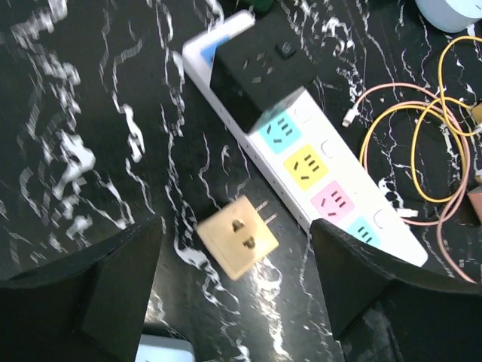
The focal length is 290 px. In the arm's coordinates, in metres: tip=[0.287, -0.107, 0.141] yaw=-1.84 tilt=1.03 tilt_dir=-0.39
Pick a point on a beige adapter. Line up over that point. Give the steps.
Beige adapter: pixel (235, 234)
Going straight down, the gripper lands at: (221, 223)
Gap right in the picture ~ 0.010 m
Gap up in the picture ~ -0.008 m
Picture right, in the arm's axes = (cos(yaw), sin(yaw)) = (cos(-1.84), sin(-1.84)) = (-0.266, -0.964)
Picture up, in the arm's axes = (-sin(yaw), cos(yaw)) = (0.964, -0.266)
Move = gap right * picture right + gap up * picture up = 0.010 * (-0.266, -0.964) + (-0.008) * (0.964, -0.266) = (-0.010, -0.008) m
New position = tip + move = (0.287, -0.107) + (-0.010, -0.008) = (0.277, -0.115) m
Length of the move = sqrt((-0.010)**2 + (-0.008)**2) = 0.013 m
Lined up before the move (within 0.02 m)? 0.013 < 0.02, so yes
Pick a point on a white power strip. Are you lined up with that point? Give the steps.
White power strip: pixel (298, 151)
Going straight down, the gripper lands at: (221, 223)
Gap right in the picture ~ 0.075 m
Gap up in the picture ~ 0.067 m
Picture right, in the arm's axes = (cos(yaw), sin(yaw)) = (cos(-1.84), sin(-1.84)) = (-0.266, -0.964)
Picture up, in the arm's axes = (-sin(yaw), cos(yaw)) = (0.964, -0.266)
Move = gap right * picture right + gap up * picture up = 0.075 * (-0.266, -0.964) + 0.067 * (0.964, -0.266) = (0.045, -0.090) m
New position = tip + move = (0.287, -0.107) + (0.045, -0.090) = (0.332, -0.197) m
Length of the move = sqrt(0.045**2 + (-0.090)**2) = 0.101 m
Lined up (within 0.02 m)? 0.101 >= 0.02, so no
